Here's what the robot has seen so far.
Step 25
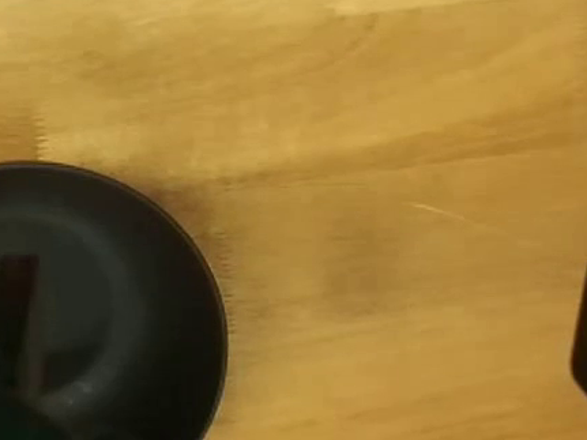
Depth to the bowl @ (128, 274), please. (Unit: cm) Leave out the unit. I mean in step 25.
46.9

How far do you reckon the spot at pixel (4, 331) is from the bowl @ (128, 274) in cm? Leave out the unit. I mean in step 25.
34.4

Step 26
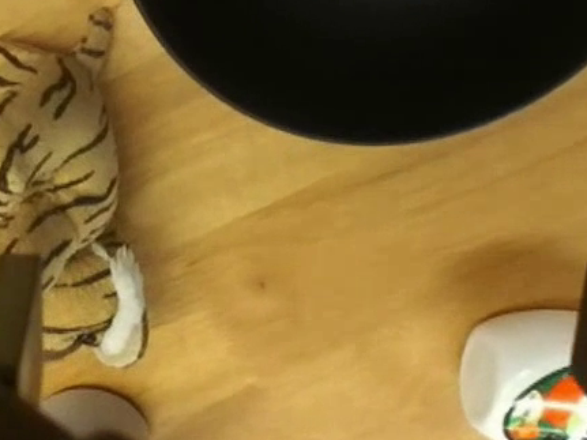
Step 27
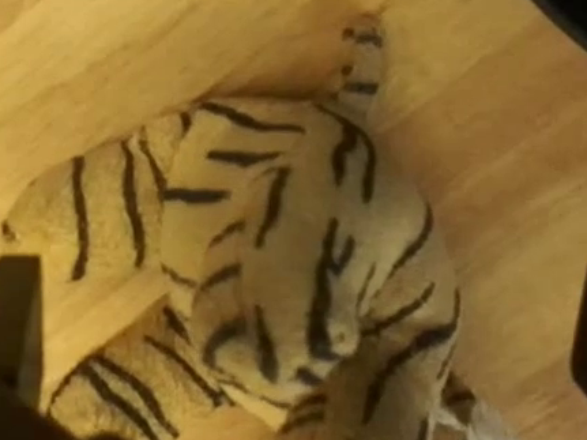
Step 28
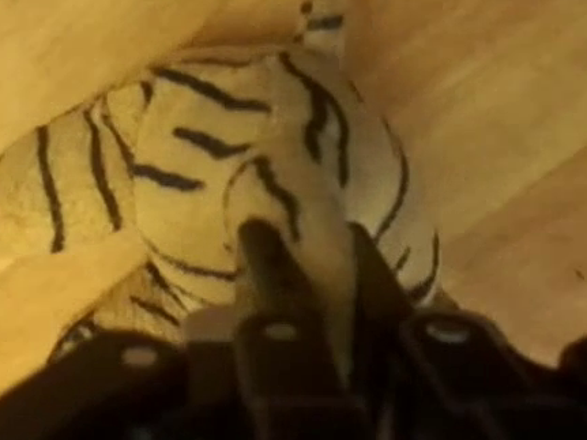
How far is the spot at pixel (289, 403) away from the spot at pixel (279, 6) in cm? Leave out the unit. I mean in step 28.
16.7

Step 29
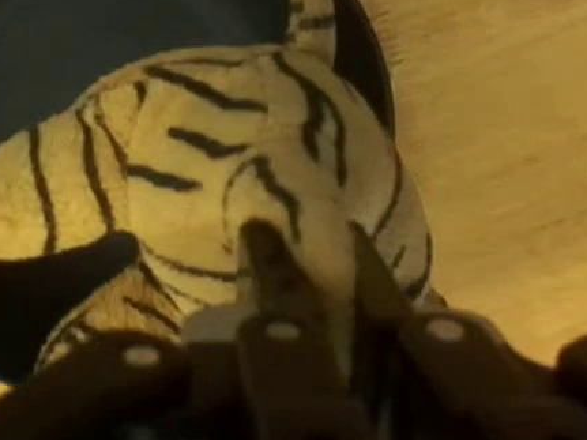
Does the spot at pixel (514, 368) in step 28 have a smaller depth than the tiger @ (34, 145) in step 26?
Yes

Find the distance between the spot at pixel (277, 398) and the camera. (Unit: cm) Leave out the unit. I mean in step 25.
51.5

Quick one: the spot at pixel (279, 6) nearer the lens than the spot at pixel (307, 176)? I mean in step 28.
No

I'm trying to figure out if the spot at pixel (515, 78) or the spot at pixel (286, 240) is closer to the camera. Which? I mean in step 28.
spot at pixel (286, 240)

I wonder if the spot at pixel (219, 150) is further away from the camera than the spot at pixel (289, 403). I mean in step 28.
Yes

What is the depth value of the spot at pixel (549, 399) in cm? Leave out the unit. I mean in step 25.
55.9

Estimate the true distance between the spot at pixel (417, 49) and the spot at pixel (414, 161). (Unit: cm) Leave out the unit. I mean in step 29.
4.4

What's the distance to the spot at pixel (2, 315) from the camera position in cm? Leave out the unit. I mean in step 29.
33.6

